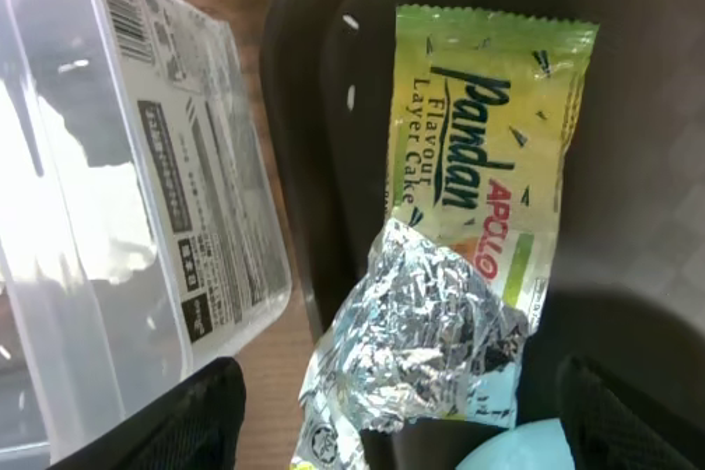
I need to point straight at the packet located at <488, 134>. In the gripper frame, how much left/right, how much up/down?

Right by 2.7 cm; up by 3.5 cm.

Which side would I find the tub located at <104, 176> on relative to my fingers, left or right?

Left.

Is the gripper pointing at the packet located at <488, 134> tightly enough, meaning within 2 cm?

No.

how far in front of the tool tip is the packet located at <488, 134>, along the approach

Approximately 6.1 cm.

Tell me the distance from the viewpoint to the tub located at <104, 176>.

Approximately 8.4 cm.

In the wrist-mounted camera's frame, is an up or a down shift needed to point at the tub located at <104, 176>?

Up.

